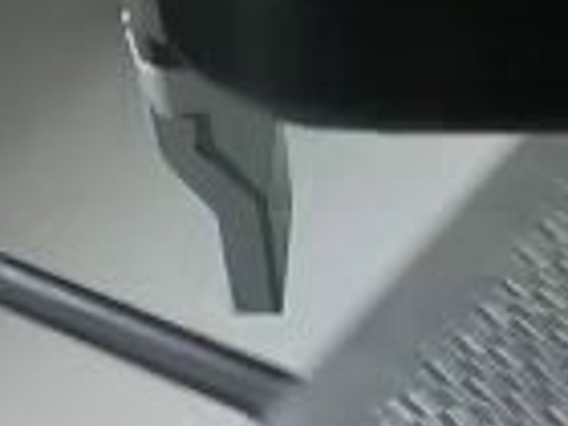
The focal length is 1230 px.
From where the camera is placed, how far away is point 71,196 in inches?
77.35

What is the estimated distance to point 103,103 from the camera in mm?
2148

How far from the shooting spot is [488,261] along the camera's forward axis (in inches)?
23.37

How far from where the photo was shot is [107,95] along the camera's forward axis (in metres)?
2.17

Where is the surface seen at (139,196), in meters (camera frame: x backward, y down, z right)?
(-1.909, -0.025, -0.218)

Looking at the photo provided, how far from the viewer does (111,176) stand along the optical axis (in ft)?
6.47

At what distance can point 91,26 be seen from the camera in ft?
7.78

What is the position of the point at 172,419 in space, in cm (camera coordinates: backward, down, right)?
(-153.4, 25.4, -13.6)

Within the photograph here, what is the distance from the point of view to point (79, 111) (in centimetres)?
214.8

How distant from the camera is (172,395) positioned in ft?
5.13

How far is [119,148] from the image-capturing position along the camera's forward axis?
2.03 meters
